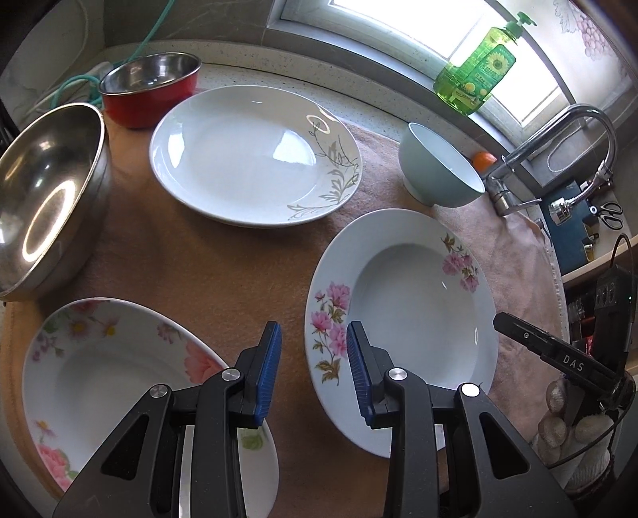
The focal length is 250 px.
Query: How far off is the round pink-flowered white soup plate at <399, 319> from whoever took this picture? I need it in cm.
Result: Roughly 18.4 cm.
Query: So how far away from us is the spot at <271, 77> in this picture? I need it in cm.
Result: Close to 32.3 cm.
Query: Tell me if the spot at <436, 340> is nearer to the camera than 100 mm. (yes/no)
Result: no
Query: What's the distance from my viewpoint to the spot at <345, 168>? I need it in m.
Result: About 0.208 m from the camera.
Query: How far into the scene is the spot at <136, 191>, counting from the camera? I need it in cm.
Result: Somewhere near 15.2 cm.
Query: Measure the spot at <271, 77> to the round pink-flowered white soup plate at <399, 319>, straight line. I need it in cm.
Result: 41.1 cm
